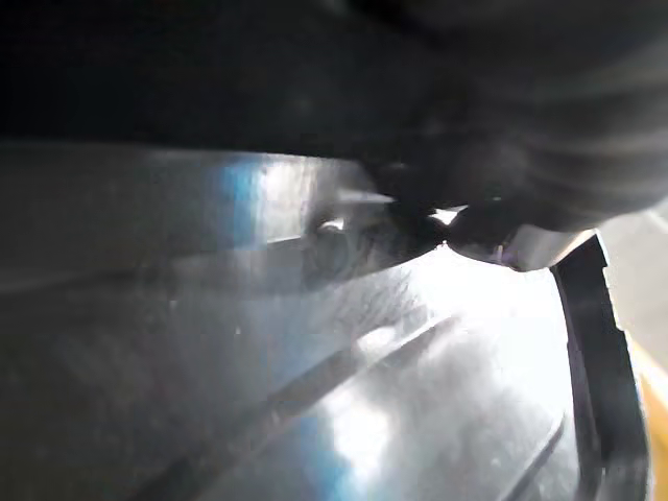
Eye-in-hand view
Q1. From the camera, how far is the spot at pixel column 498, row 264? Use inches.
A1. About 3.0 in

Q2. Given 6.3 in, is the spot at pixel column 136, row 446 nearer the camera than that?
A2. Yes

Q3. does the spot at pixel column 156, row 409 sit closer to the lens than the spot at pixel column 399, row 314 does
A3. Yes

